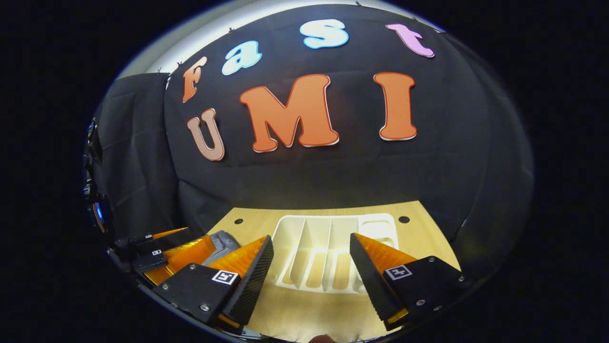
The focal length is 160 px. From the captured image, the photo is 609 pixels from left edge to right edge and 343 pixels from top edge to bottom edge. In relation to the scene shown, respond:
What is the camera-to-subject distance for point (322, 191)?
68.3 cm

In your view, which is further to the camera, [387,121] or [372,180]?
[372,180]

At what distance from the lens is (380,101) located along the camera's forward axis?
1.405ft

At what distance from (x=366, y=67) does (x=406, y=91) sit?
172mm

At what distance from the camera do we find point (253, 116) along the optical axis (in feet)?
1.775

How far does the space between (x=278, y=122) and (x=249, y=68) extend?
30.9cm

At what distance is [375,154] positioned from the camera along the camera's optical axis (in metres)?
0.540

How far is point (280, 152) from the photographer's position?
61.0 centimetres

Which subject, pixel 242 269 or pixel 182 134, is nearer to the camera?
pixel 242 269

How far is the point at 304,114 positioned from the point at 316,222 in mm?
411

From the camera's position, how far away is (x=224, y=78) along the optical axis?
475mm

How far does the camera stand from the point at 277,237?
411mm

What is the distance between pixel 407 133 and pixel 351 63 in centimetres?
36.1

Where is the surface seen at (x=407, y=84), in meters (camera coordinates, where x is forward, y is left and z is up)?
(0.363, -0.375, 0.378)

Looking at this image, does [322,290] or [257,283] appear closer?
[257,283]

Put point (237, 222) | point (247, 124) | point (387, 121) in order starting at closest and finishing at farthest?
1. point (387, 121)
2. point (247, 124)
3. point (237, 222)

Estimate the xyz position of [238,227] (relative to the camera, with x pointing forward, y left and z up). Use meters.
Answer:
(0.712, 0.358, -0.313)

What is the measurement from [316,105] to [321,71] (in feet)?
0.505

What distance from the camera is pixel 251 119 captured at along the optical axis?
21.69 inches

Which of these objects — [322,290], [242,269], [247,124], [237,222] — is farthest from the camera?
[237,222]

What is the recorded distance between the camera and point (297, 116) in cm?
51.4

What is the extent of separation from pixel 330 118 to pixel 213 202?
0.926 m

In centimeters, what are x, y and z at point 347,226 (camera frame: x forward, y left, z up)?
(41.6, -12.4, -16.9)
